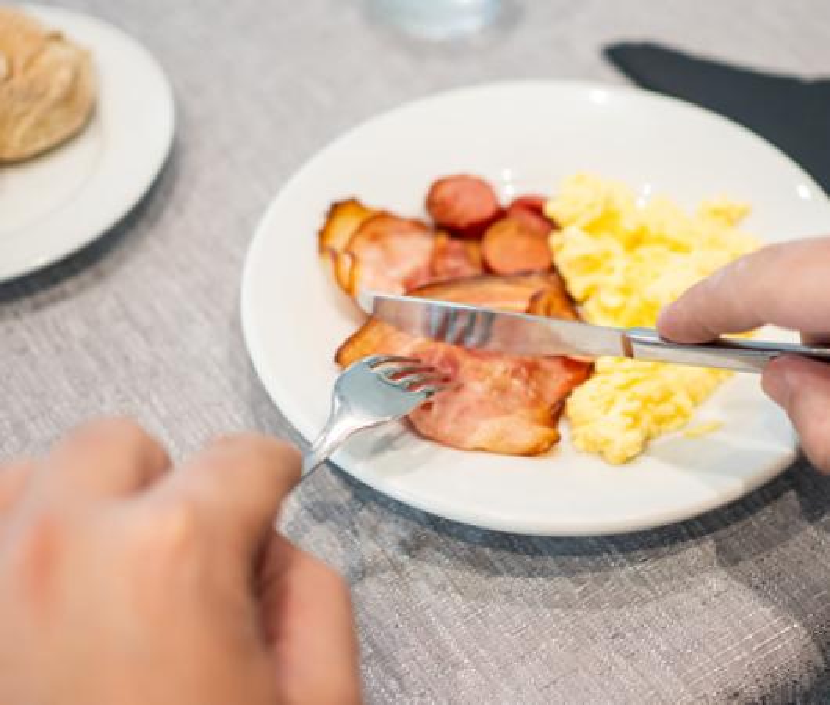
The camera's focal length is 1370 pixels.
For the log: distance between the scrambled eggs at (633, 293) and the bacon strip at (483, 378) in inches? Answer in JSON. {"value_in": 4}
Looking at this photo, what's the depth of the fork in inches? Answer in JSON. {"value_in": 23}
How far does the camera sit from the sliced sausage at (462, 206) in inches? Answer in JSON. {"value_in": 27}
How far is the sliced sausage at (462, 206) located from the plate rim at (437, 506) in inches? Answer in JSON. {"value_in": 7}
Q: distance between the fork at (373, 400) and point (573, 602) in inches? Answer in JSON. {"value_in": 5}
What is the depth value of the plate rim at (437, 506) in inches? Answer in JSON. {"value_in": 22}
What's the camera's distance to the bacon strip at (483, 378) in inches? Answer in JSON. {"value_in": 24}
Distance from point (558, 238) to point (678, 339) in inches? Answer in JSON. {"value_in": 5}
